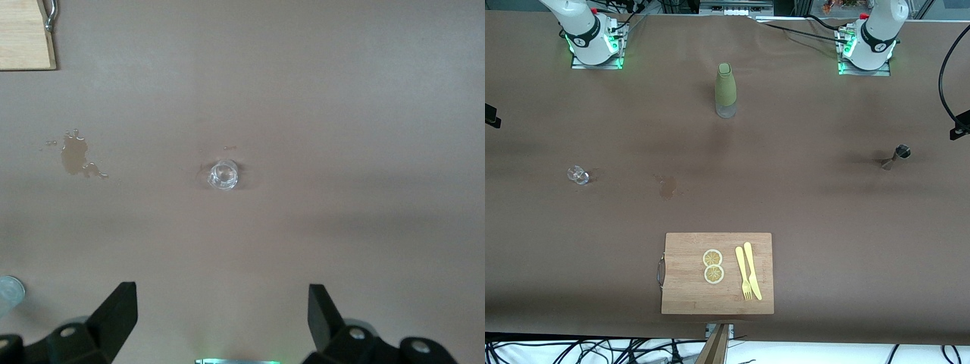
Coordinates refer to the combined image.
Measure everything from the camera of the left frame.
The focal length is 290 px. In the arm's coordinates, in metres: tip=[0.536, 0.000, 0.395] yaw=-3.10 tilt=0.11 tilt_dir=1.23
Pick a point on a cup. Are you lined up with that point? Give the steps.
Cup: at (224, 175)
Where the gripper would land: (245, 167)
Offset right in the picture ≈ -0.041 m
Offset up in the picture ≈ -0.014 m
Picture right, in the arm's axes = (cos(yaw), sin(yaw)) = (cos(-3.10), sin(-3.10)) = (-0.999, -0.042)
Picture up, in the arm's axes = (-sin(yaw), cos(yaw)) = (0.042, -0.999)
Move = offset right × picture right + offset up × picture up = -0.041 × (-0.999, -0.042) + (-0.014) × (0.042, -0.999) = (0.040, 0.016) m
Goal = tip + move = (0.536, 0.000) + (0.040, 0.016) = (0.576, 0.016) m
Distance to move = √(0.040² + 0.016²) = 0.043 m
Lined up (within 0.02 m)? 0.043 ≥ 0.02, so no
